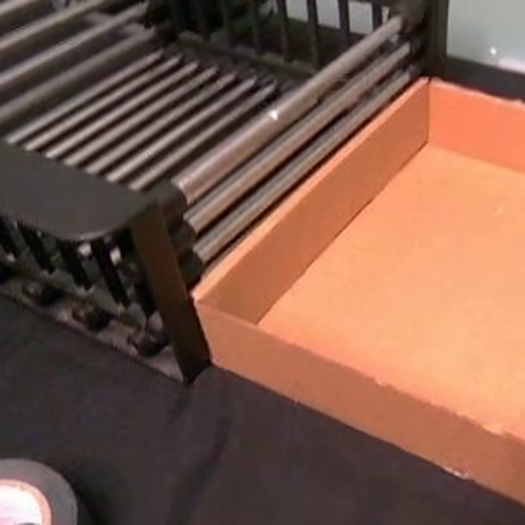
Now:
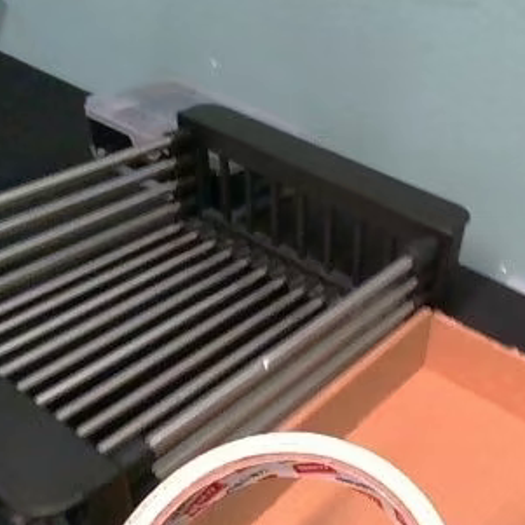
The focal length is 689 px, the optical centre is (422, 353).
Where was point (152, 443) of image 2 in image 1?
[180, 185]
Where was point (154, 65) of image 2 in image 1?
out of view
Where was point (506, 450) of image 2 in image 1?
[522, 203]
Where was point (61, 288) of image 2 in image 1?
[55, 123]
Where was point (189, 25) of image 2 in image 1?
out of view
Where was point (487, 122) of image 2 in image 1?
out of view
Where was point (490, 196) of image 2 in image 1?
out of view
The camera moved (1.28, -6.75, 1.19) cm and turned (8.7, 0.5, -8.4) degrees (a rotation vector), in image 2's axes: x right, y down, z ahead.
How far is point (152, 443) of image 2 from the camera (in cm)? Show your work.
Same point in image 1: (180, 185)
Lens distortion: small
Without the rotation = (180, 185) rotated by (-8.7, -0.5, 8.4) degrees = (199, 259)
Parallax in y = 259 − 443 = -184 px
Pixels from centre = 259 − 353 = -94 px
Depth = (focal length × move down − pixels from centre × move ahead) / parallax = (689 × (-6.75) − (-94) × 1.19) / (-184) = (-4650.75 − (-111.86)) / (-184) = -4538.89 / (-184) = 24.7 cm
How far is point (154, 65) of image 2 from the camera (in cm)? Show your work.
Same point in image 1: out of view, so can't triangulate
Estimated depth ≈ 60.7 cm
